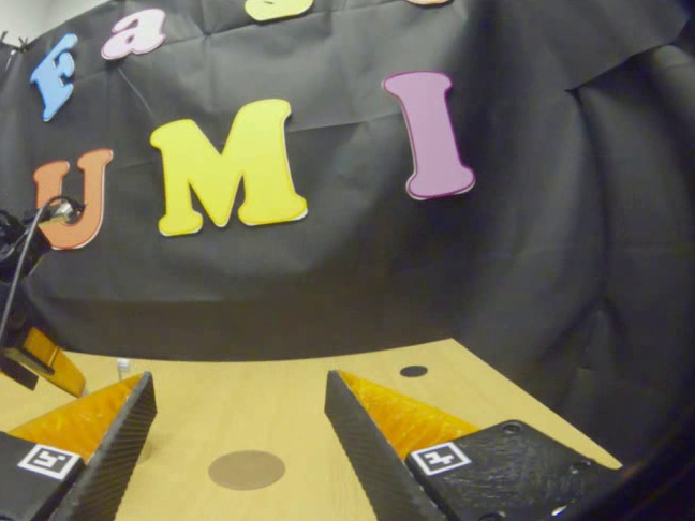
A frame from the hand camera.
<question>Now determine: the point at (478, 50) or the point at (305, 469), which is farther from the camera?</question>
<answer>the point at (478, 50)</answer>
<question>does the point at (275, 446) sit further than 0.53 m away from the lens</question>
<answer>no</answer>
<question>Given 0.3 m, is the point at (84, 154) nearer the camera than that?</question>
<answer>no</answer>
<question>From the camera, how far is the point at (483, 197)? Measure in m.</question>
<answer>0.679 m</answer>
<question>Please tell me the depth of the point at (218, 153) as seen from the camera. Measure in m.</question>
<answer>0.723 m</answer>
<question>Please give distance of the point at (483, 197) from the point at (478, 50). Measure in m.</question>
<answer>0.402 m</answer>
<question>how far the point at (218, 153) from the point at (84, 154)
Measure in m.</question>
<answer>0.452 m</answer>
